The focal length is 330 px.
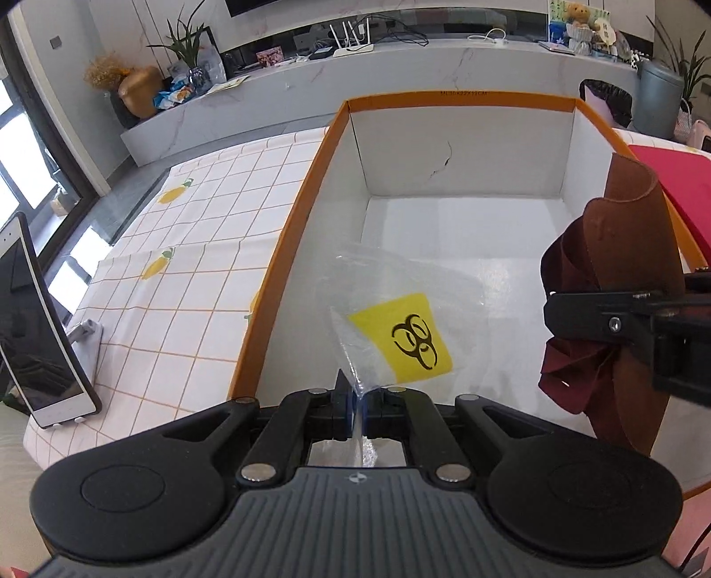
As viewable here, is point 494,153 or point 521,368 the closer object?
point 521,368

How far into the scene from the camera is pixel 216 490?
0.053 meters

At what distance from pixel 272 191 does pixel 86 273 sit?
1.508m

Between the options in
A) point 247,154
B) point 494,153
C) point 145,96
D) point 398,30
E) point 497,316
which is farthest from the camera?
point 145,96

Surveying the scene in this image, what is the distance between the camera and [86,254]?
1.353 meters

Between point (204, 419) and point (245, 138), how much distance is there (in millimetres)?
1829

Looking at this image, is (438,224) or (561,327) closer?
(561,327)

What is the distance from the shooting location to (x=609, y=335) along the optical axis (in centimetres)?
8.4

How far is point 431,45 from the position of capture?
3.884ft

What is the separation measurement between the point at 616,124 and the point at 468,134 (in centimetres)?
129.2

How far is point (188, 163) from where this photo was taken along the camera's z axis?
531 millimetres

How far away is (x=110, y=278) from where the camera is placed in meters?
0.369

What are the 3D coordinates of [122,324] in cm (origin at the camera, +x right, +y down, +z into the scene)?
(-26.5, 3.1, 30.7)

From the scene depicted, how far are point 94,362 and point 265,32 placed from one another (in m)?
1.870

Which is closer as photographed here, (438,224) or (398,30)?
(438,224)

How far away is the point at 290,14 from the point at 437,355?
192.1cm

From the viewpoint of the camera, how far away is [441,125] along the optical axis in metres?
0.251

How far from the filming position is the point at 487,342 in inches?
8.48

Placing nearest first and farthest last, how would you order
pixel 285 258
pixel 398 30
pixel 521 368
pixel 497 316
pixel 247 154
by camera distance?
1. pixel 285 258
2. pixel 521 368
3. pixel 497 316
4. pixel 247 154
5. pixel 398 30

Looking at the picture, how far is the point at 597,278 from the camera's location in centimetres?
9.3

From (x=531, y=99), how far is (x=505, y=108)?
0.084 feet

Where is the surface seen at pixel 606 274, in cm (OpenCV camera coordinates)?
(8.3, -0.8, 8.8)

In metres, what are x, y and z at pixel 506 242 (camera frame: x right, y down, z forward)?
(0.128, -0.048, 0.263)
